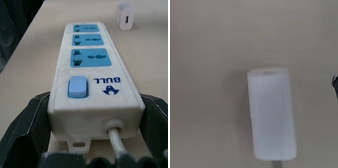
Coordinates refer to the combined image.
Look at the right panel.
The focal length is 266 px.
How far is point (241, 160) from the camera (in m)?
0.162
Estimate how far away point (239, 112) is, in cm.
16.1
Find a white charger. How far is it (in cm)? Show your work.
Position in the image: (272, 114)
Edges: (251, 123), (294, 119)
Size in pixels = sqrt((294 - 251)**2 + (123 - 119)**2) = 43 px
True size ~ 2.3 cm
Depth = focal length * true size / size in pixels = 266 * 2.3 / 43 = 14.2 cm
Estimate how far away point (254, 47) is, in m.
0.159
